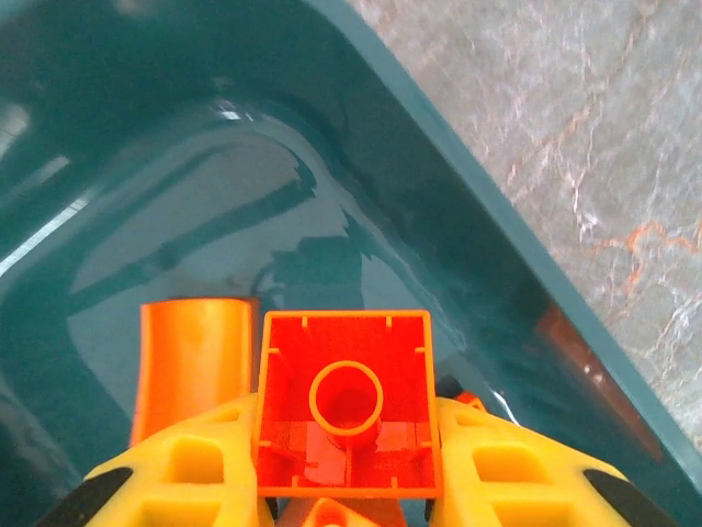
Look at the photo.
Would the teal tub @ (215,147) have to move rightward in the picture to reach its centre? Yes.
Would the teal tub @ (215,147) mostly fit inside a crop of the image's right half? No.
